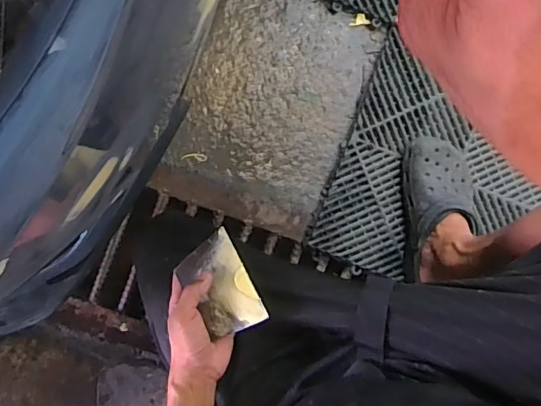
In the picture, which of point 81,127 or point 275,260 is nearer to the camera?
point 81,127

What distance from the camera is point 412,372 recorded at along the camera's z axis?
1.876 ft

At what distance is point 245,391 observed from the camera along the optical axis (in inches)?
24.74

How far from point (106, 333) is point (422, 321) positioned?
555mm

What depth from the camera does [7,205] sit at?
221 millimetres

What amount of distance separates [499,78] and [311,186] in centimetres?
73.7

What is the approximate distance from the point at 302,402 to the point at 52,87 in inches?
17.01

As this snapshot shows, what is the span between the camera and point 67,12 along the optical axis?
0.613 ft

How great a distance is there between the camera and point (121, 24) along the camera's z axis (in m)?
0.20

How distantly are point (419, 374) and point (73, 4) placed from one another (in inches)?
20.36

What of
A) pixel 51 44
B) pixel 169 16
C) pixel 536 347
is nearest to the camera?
pixel 51 44

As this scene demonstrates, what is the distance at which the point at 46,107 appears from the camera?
0.671ft

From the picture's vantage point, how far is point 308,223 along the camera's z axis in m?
0.88

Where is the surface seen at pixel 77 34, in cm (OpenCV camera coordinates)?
(-7.6, -6.6, 19.5)

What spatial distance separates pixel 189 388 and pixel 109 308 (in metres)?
0.33

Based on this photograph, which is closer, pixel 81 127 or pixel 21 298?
pixel 81 127

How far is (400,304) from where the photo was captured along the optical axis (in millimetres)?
553

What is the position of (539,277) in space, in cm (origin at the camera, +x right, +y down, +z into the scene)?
(24.7, 6.8, 48.4)

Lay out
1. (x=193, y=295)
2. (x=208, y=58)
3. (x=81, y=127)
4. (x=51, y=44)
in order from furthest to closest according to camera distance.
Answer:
(x=208, y=58), (x=193, y=295), (x=81, y=127), (x=51, y=44)

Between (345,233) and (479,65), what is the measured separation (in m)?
0.74

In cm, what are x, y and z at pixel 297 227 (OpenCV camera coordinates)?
(4.5, 4.3, 87.8)

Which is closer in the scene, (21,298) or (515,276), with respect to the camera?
(515,276)

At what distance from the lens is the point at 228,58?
84.1cm
